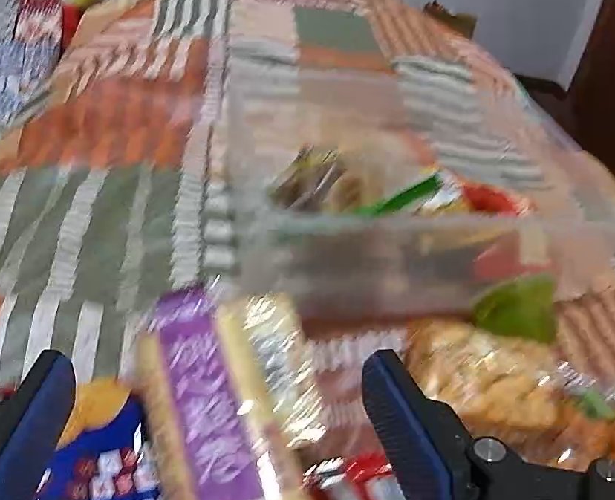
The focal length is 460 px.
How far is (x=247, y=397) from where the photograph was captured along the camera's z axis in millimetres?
147

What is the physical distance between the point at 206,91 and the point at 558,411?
390 mm

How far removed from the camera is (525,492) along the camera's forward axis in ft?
0.211

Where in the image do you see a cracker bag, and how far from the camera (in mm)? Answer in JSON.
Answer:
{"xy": [495, 391], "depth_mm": 187}

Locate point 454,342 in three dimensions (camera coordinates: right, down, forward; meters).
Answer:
(0.069, 0.042, 0.202)

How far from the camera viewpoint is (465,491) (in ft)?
0.225

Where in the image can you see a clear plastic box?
[412,262]

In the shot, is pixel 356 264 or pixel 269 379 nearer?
pixel 269 379

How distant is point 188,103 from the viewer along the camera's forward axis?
392mm

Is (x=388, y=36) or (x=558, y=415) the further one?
(x=388, y=36)

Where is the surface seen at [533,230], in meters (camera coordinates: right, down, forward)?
(0.120, -0.009, 0.219)

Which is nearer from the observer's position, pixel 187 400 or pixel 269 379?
pixel 187 400

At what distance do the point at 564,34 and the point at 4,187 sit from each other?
255.1 centimetres

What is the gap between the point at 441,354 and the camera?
0.196 metres

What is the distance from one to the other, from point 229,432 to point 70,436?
6.0cm

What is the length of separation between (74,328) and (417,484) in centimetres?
18.4

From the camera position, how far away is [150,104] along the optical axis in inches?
14.95

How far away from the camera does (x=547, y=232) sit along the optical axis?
0.223 metres

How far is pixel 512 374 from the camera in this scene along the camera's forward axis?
0.632ft
